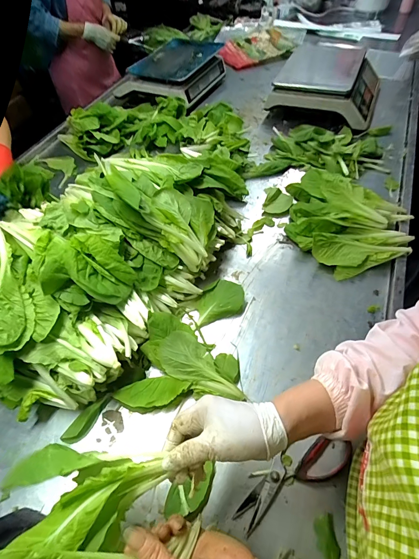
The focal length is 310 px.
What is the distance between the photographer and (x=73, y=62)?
1.312 metres

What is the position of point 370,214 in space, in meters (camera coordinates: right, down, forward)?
(0.343, -0.139, 0.653)

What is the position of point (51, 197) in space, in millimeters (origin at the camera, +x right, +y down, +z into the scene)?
(-371, -193, 717)

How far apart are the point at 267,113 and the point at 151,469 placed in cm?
100.9

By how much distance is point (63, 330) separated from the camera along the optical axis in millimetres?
467

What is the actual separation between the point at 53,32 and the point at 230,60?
2.308 feet

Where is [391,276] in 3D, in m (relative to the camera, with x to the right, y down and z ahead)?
(0.365, -0.006, 0.613)

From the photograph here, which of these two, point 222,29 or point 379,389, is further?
point 222,29

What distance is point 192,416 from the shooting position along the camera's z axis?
1.076 ft

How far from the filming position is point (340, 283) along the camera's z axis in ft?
1.985

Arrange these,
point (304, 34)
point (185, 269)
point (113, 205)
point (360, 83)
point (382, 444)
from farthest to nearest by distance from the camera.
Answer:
point (304, 34) > point (360, 83) > point (185, 269) > point (113, 205) > point (382, 444)

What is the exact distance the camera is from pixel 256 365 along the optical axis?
52.6cm

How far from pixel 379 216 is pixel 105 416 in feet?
2.168

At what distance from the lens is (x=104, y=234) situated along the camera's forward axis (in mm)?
528

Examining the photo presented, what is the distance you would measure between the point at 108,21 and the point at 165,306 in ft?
4.491

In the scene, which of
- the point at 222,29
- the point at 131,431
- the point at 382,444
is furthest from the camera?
the point at 222,29

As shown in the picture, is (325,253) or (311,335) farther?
(325,253)

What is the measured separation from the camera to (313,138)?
82.2cm

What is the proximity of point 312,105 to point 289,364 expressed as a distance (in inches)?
30.21

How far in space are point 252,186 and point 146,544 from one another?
2.389 ft

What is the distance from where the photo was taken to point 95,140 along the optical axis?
0.901 m

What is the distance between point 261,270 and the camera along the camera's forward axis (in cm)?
64.1

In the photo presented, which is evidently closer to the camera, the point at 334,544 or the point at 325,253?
the point at 334,544
